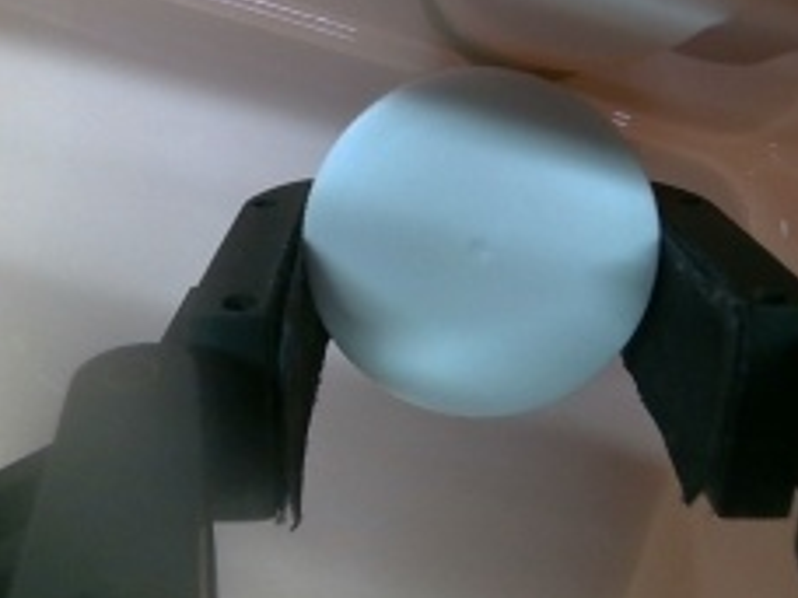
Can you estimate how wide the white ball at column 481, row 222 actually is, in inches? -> Around 1.5 in across.
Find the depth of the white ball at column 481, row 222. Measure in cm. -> 8.3 cm from the camera.
